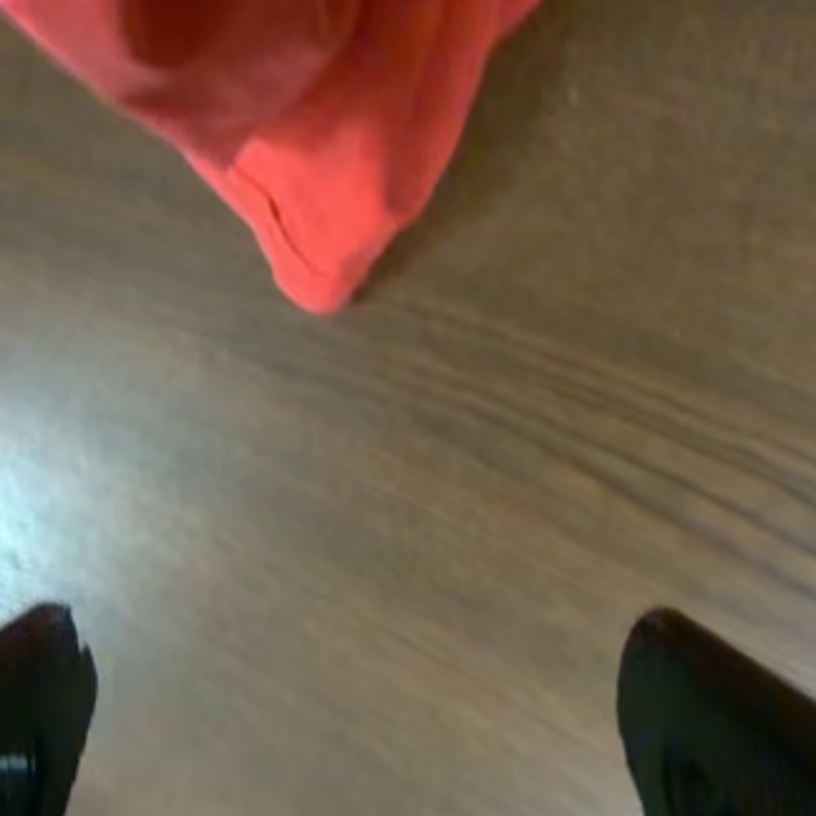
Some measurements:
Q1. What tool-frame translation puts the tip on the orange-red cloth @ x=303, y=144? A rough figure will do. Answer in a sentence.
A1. The orange-red cloth is 1 cm to the left, 4 cm up and 16 cm forward.

